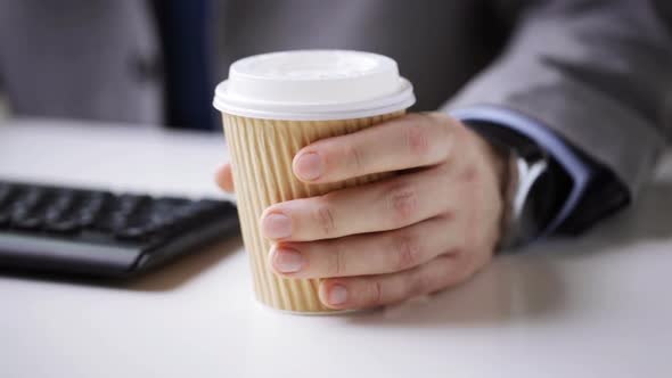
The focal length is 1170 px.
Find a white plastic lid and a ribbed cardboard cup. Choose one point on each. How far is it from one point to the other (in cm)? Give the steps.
White plastic lid: pixel (313, 87), depth ≈ 48.9 cm
Ribbed cardboard cup: pixel (291, 125), depth ≈ 49.5 cm
Difference across the image ≈ 1.9 cm
Depth difference = 49.5 - 48.9 = 0.6 cm
Distance = sqrt(difference across the image^2 + depth difference^2) = sqrt(1.9^2 + 0.6^2) = 2.0 cm
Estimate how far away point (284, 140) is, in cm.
49.9
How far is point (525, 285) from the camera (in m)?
0.560
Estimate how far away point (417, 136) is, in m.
0.521
